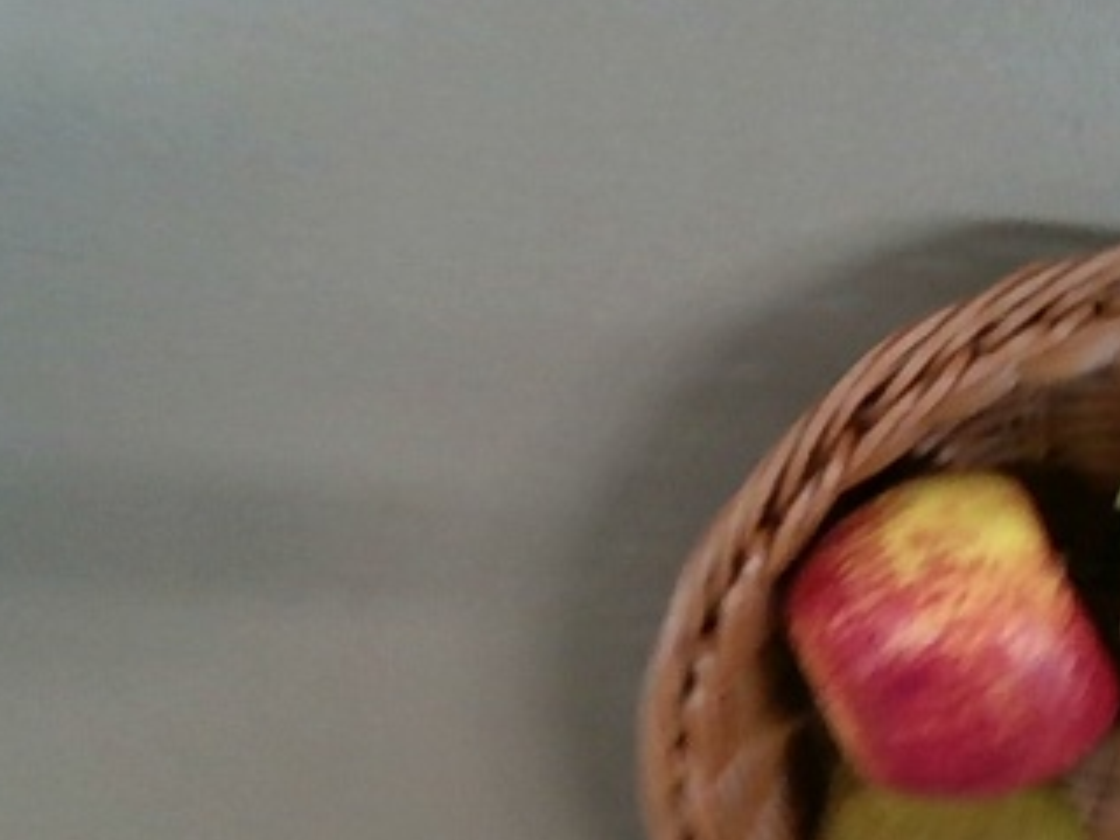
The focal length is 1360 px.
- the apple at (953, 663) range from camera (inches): 11.0
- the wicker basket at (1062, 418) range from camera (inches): 13.1
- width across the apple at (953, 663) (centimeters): 5.9
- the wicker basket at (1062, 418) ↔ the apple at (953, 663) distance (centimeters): 8.6
